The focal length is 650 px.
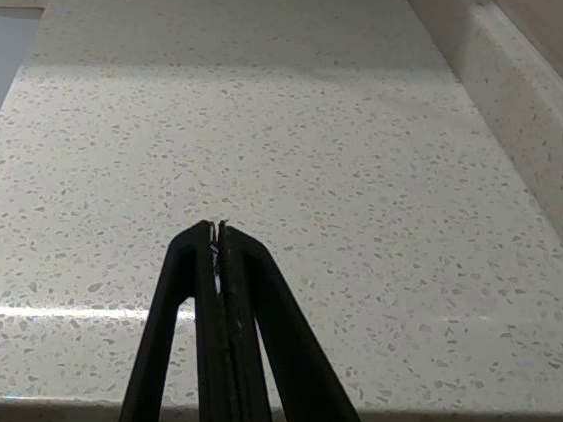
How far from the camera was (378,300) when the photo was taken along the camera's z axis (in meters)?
0.283

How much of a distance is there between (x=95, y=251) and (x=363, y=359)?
0.127 metres

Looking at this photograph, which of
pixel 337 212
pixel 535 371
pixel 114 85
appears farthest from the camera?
pixel 114 85

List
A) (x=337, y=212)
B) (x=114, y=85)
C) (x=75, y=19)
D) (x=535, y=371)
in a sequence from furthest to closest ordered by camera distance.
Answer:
(x=75, y=19), (x=114, y=85), (x=337, y=212), (x=535, y=371)

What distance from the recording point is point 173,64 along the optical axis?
0.444 meters

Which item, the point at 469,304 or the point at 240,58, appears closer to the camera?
the point at 469,304

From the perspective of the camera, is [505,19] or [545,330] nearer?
[545,330]

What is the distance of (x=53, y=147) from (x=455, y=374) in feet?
0.784

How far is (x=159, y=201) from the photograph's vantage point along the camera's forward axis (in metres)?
0.321

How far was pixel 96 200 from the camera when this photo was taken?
31.7 centimetres

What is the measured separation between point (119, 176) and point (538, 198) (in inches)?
8.38

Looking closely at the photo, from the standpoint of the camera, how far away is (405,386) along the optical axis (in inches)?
9.82

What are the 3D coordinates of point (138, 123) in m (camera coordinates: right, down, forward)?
(-0.085, -0.052, 0.379)

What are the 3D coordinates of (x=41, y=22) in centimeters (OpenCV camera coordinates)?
(-18.5, -14.6, 48.7)

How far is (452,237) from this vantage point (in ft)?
1.051

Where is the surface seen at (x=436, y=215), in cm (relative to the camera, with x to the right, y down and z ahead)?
(7.4, 0.3, 33.3)

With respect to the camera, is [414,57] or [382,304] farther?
[414,57]

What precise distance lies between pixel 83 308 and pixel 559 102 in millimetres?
252

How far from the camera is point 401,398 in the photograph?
0.804ft

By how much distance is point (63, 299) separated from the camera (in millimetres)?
262

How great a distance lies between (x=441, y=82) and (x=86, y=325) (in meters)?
0.292

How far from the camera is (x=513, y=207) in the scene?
0.344 meters
